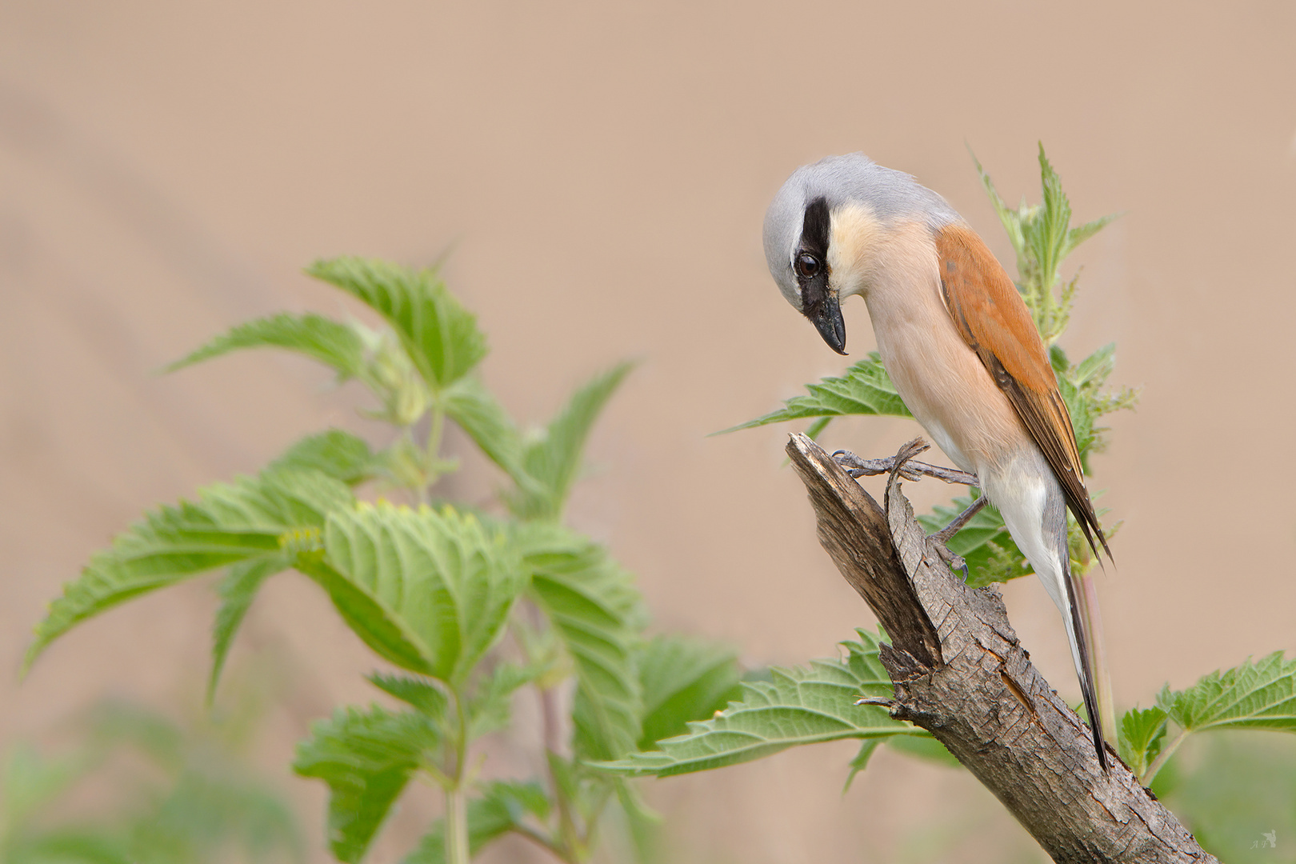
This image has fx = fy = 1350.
What distance is the green leaf near (196, 543) from the camera at?
33.7 centimeters

What distance is the bird near (945, 355) from the camera at?
33.8 centimeters

What distance is point (900, 202) from the camera at?
37.1 centimeters

What distance is point (215, 507) from the camera at?
33.4 centimeters

What distance is point (904, 280) from the camera at?
35.3 centimeters

What distance is point (1061, 515) from the camera at?
30.9 centimeters

